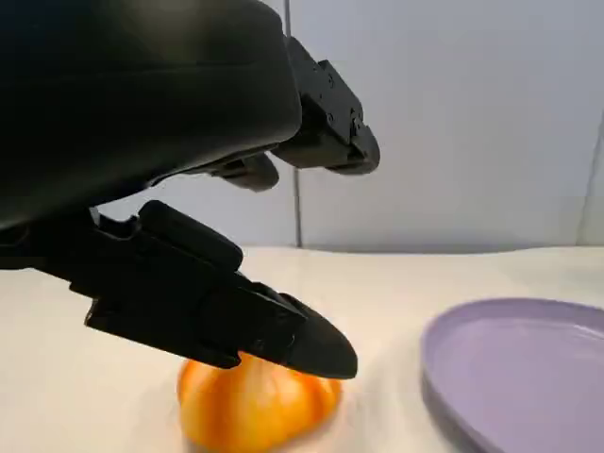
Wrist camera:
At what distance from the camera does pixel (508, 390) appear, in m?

The depth is 0.252 metres.

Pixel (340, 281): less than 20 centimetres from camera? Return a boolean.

false

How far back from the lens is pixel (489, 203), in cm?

I'd say 48.0 centimetres.

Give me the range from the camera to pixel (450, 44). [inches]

The depth is 16.5 inches.

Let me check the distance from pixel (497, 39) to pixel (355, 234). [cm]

Around 28.8 centimetres, point to point.

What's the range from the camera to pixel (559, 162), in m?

0.448 metres or so.

